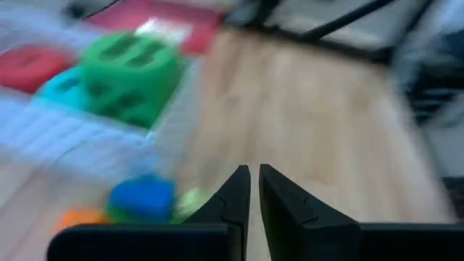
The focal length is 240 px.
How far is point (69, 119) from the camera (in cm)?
23.0
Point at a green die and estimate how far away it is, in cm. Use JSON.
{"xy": [133, 65], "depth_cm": 20.0}
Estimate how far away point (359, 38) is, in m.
0.652
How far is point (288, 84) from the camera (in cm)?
49.7
